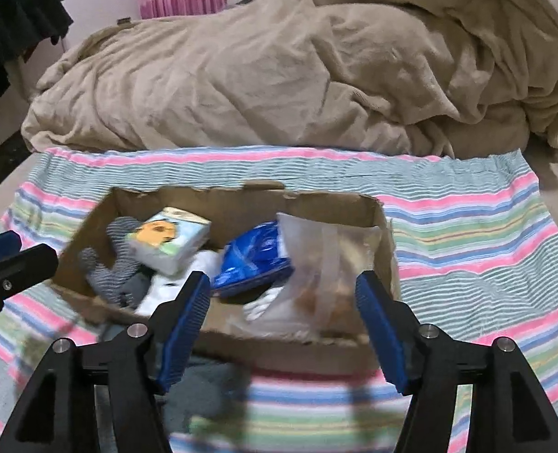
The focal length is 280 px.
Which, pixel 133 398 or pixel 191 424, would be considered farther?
pixel 191 424

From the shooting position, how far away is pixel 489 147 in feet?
1.130

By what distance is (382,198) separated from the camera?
0.291 m

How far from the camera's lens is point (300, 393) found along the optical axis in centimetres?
17.3

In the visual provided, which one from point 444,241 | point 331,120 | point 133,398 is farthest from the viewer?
point 331,120

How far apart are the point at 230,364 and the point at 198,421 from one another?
53 millimetres

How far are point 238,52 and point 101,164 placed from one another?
0.891ft

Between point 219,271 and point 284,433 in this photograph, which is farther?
point 219,271

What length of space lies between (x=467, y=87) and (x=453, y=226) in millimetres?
194

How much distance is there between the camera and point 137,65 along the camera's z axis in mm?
435

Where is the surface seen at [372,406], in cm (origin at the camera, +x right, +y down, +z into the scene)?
(6.3, 12.7, 15.8)

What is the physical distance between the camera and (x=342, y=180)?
31.6 cm

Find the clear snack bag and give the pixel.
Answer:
(324, 263)

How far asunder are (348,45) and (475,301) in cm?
33.1

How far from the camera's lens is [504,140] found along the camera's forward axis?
0.344 metres

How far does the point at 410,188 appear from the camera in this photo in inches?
11.76

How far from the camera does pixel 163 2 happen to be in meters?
1.851

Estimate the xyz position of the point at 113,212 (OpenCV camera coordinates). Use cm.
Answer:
(-16.8, -1.1, 25.0)
